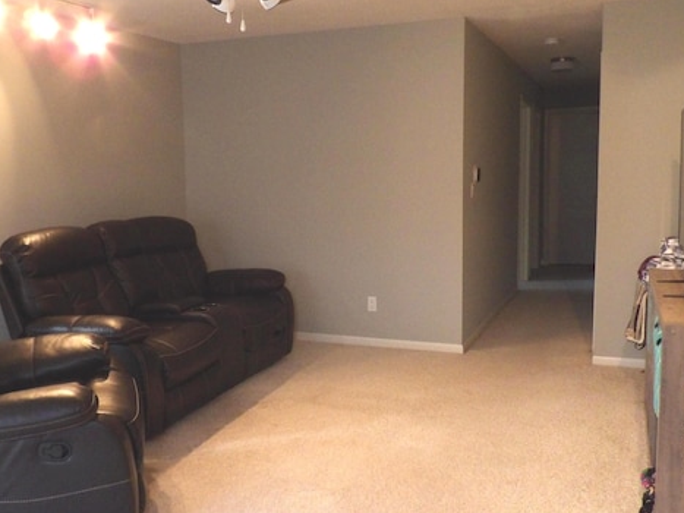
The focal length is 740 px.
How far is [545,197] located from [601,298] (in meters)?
4.44

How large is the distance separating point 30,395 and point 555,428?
2467 millimetres

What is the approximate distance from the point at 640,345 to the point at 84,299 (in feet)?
9.59

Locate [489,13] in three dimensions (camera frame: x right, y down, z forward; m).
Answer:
(0.93, -1.53, 4.70)

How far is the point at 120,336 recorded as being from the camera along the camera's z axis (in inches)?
134

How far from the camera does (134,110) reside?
5.14 meters

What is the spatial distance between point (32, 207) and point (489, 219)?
3.48 metres

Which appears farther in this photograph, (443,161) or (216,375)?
(443,161)

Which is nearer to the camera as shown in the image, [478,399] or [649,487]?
[649,487]

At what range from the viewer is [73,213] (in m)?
4.61

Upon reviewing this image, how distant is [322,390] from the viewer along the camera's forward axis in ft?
14.2

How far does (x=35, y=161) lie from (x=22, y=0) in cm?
90

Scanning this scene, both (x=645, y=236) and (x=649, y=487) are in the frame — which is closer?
(x=649, y=487)

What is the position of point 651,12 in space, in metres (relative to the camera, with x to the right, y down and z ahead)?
(1.83, -1.44, 4.45)

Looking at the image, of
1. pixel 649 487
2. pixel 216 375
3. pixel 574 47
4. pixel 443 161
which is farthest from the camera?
pixel 574 47

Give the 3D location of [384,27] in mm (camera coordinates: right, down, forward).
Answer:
(287, -1559, 5044)

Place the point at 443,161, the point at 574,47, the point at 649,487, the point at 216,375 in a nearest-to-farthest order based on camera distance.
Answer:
1. the point at 649,487
2. the point at 216,375
3. the point at 443,161
4. the point at 574,47

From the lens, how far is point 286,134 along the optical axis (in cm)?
544

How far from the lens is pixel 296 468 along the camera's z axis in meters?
3.22

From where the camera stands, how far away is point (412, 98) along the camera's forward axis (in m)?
5.05

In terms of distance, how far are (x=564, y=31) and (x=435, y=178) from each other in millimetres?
1429

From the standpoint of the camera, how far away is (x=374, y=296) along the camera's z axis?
17.5 ft

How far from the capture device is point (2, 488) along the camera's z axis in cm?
237
